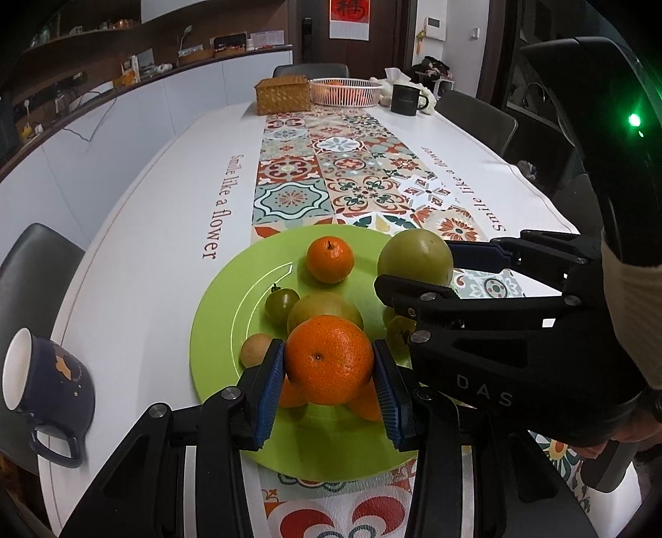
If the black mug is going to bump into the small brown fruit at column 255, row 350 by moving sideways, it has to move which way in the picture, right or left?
left
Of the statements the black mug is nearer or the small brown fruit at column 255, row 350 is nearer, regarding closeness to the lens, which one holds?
the small brown fruit is nearer
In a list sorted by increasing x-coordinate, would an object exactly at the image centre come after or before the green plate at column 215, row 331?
after
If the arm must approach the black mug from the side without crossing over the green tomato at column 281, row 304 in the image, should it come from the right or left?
right
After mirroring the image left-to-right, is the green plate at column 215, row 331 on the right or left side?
right
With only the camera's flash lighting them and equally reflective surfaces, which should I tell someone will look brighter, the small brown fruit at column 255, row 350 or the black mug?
the small brown fruit
